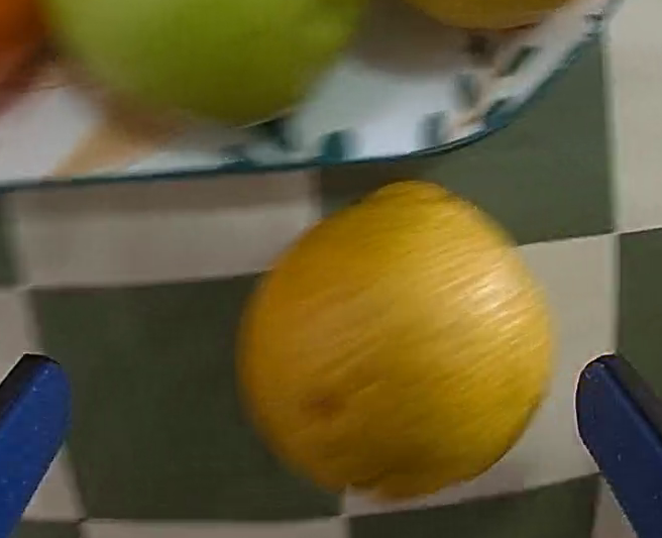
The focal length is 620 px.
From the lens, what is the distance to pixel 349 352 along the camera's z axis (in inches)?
3.89

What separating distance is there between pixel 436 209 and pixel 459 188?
3.7 centimetres

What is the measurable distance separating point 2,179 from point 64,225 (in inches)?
1.22

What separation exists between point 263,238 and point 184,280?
0.023 metres

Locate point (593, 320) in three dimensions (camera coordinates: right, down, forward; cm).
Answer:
(7.1, 1.6, 15.8)

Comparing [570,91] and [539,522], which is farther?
[539,522]

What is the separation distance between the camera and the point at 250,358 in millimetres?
115

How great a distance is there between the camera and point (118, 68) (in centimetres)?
9.3

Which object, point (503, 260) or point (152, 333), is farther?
point (152, 333)

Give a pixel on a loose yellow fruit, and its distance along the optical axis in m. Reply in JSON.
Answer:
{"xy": [396, 341], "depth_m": 0.098}

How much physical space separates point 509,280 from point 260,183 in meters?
0.066

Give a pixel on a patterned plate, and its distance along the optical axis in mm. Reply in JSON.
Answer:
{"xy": [416, 139], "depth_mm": 118}

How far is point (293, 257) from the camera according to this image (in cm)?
11.5

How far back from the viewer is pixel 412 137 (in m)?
0.118

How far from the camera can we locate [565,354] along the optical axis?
159mm

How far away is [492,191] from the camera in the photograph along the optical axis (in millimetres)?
148

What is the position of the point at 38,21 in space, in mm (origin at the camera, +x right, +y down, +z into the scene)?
(-57, -46, 103)

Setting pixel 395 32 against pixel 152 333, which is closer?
pixel 395 32

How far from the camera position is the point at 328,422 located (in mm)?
101
